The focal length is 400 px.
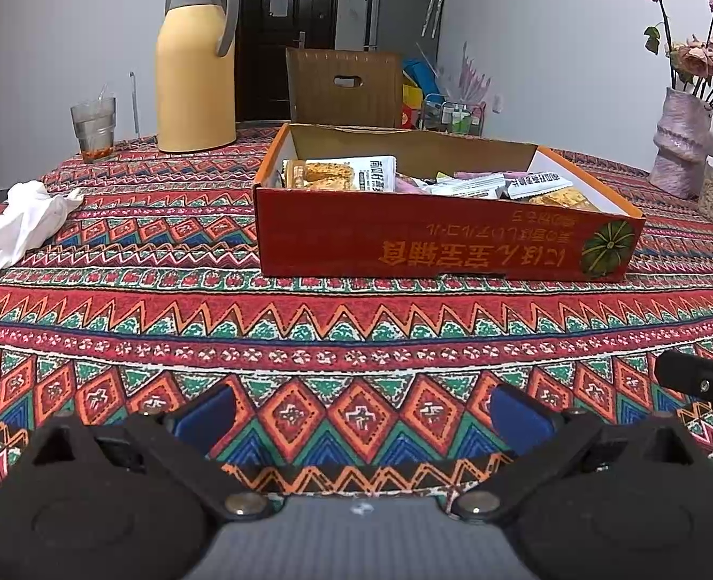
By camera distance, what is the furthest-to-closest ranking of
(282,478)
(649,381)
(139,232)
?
(139,232)
(649,381)
(282,478)

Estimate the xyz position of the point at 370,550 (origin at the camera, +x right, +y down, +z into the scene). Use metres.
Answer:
(0.002, 0.038, 0.049)

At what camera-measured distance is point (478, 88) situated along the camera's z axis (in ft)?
6.678

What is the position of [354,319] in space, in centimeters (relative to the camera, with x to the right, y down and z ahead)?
(-0.1, 1.9, 25.2)

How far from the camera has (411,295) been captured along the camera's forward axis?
0.279m

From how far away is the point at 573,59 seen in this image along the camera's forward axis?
1146 mm

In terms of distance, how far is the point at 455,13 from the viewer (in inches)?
87.67

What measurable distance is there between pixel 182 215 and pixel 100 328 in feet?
0.580

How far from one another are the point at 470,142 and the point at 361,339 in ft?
1.075

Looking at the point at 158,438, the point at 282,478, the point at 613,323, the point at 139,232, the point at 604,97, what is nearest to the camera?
the point at 158,438

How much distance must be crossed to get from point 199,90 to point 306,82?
668 millimetres

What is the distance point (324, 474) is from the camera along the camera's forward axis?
0.527 feet

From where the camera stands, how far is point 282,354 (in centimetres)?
22.2

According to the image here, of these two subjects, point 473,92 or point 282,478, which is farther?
point 473,92

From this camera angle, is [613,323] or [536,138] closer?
[613,323]

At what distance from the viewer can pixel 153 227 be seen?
34.8cm

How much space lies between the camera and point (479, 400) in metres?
0.200

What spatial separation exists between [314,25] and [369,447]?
4.888m

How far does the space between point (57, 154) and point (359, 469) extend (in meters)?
3.341

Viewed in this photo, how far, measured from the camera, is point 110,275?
0.276 meters

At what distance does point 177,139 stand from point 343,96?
740 mm

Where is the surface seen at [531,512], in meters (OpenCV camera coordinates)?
(0.029, 0.037, 0.054)

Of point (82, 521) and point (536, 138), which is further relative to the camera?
point (536, 138)
